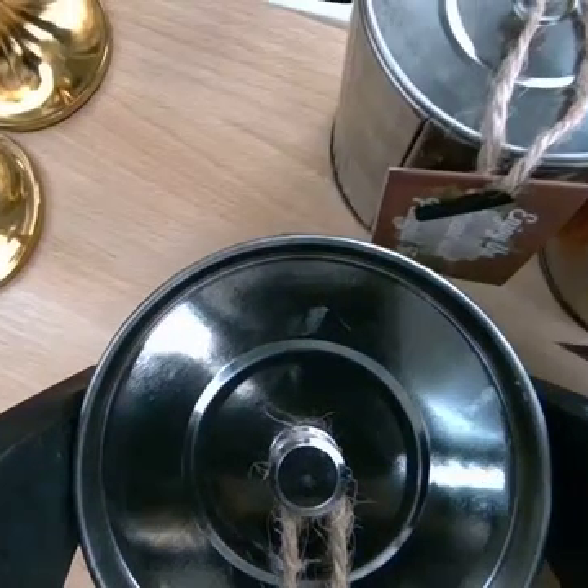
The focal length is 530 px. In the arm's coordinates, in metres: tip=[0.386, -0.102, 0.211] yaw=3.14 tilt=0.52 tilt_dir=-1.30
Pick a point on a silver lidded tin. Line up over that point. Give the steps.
Silver lidded tin: pixel (298, 392)
Where the gripper would land: (308, 385)
Error right in the image ≈ 0.000 m
Error up in the image ≈ -0.001 m
Image right, in the arm's axes = (cos(yaw), sin(yaw)) = (cos(3.14), sin(3.14)) = (-1.000, 0.002)
Image up, in the arm's axes = (-sin(yaw), cos(yaw)) = (-0.002, -1.000)
Move = error right * image right + error up * image up = 0.000 * (-1.000, 0.002) + (-0.001) * (-0.002, -1.000) = (0.000, 0.001) m
Target = tip + move = (0.386, -0.102) + (0.000, 0.001) = (0.386, -0.101) m
Length of the move = sqrt(0.000^2 + 0.001^2) = 0.001 m
Lined up before moving (within 0.02 m)? 0.001 < 0.02, so yes
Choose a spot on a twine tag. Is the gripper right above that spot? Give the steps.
Twine tag: pixel (479, 226)
Where the gripper would land: (308, 385)
Error right in the image ≈ 0.037 m
Error up in the image ≈ 0.033 m
Image right, in the arm's axes = (cos(yaw), sin(yaw)) = (cos(3.14), sin(3.14)) = (-1.000, 0.002)
Image up, in the arm's axes = (-sin(yaw), cos(yaw)) = (-0.002, -1.000)
Move = error right * image right + error up * image up = 0.037 * (-1.000, 0.002) + 0.033 * (-0.002, -1.000) = (-0.037, -0.033) m
Target = tip + move = (0.386, -0.102) + (-0.037, -0.033) = (0.349, -0.135) m
Length of the move = sqrt((-0.037)^2 + (-0.033)^2) = 0.050 m
Lined up (within 0.02 m)? 0.050 >= 0.02, so no
